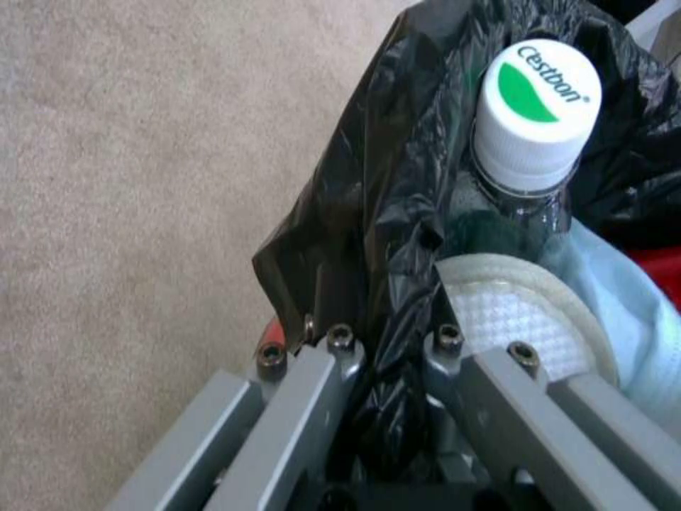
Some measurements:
What's the camera's distance to the capped bottle seen at (535,114)? Answer in millimetres.
Answer:
About 108 millimeters
Straight-line distance, point (502,407) to the capped bottle seen at (535,114)? Answer in millimetres.
Answer:
About 73 millimeters
Let me know the depth of point (250,83). Answer in millimetres.
Answer:
About 598 millimeters
